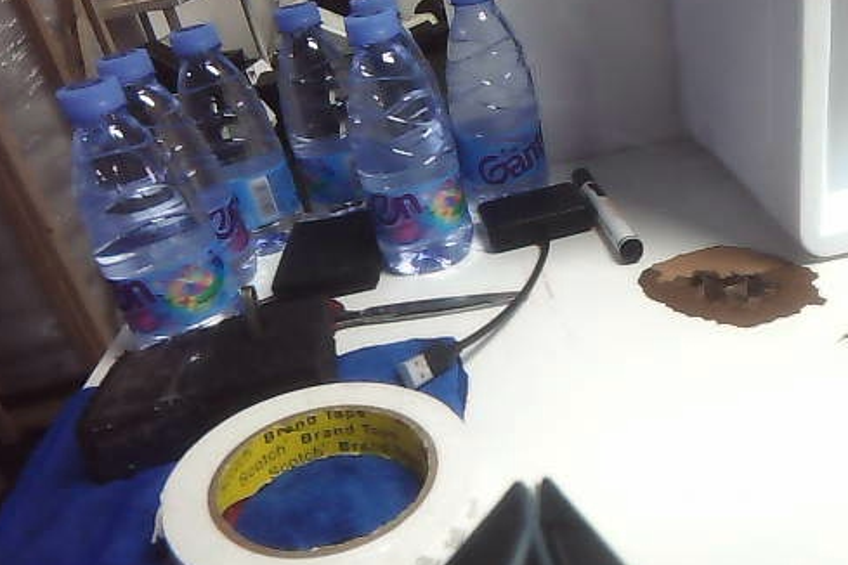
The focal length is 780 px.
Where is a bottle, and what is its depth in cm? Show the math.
Pixel: (401, 139)
Opposite edges: (374, 14), (429, 270)
Span in pixels = √((429 − 374)² + (270 − 14)²) = 262 px
Actual span ≈ 16.4 cm
Distance = focal length × actual span ÷ span in pixels = 780 × 16.4 ÷ 262 = 48.8 cm
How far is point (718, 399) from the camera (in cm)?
37.2
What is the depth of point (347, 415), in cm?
33.5
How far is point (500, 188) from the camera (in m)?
0.60
